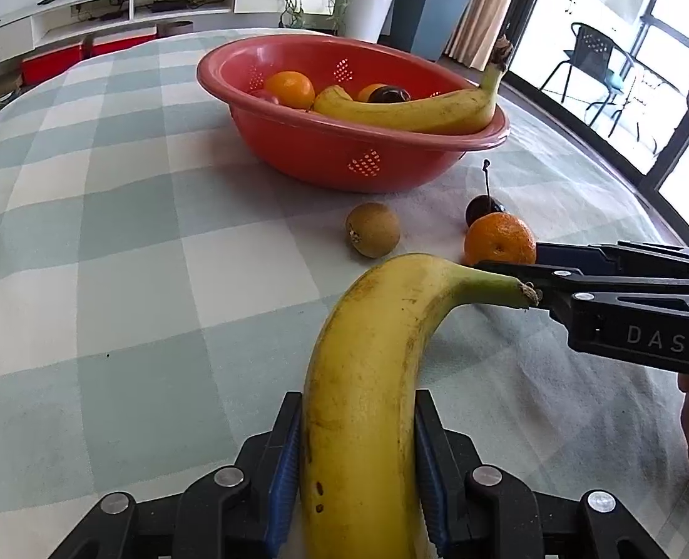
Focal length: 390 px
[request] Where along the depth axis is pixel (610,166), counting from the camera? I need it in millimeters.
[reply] Depth: 1789 millimeters.
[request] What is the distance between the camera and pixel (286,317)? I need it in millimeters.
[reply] Close to 156 millimeters.
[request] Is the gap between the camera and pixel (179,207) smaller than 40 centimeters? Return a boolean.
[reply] True
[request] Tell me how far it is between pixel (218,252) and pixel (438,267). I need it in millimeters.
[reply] Roughly 101 millimeters.
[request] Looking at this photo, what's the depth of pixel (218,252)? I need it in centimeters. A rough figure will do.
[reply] Pixel (218,252) sits about 17 centimeters away.
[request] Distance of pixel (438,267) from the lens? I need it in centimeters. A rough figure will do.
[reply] Approximately 13 centimeters.
